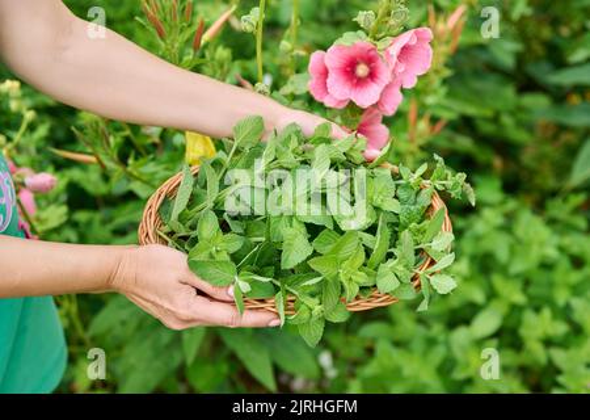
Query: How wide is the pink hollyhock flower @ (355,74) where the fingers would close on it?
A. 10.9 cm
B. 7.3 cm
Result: B. 7.3 cm
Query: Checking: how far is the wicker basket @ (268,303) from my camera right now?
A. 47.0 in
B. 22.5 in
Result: A. 47.0 in
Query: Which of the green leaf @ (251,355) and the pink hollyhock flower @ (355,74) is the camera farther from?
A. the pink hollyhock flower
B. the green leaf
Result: B. the green leaf
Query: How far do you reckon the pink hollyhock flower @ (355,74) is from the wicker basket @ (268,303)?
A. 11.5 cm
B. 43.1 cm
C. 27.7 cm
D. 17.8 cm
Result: C. 27.7 cm
